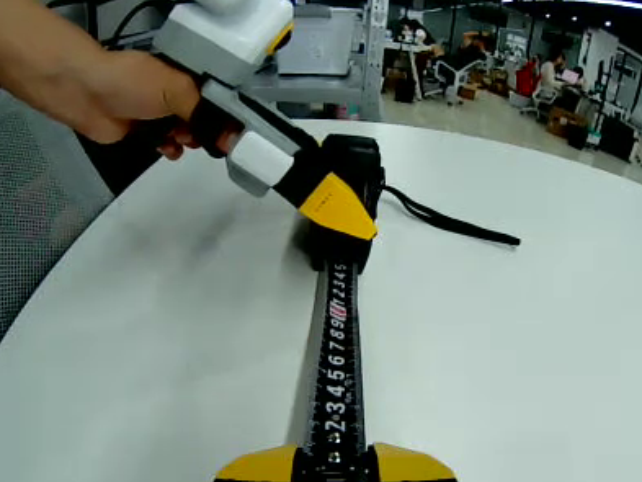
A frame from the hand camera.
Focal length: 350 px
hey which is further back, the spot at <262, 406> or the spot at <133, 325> The spot at <133, 325>
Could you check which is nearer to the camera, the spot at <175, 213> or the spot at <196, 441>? The spot at <196, 441>
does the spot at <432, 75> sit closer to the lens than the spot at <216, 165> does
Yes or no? No
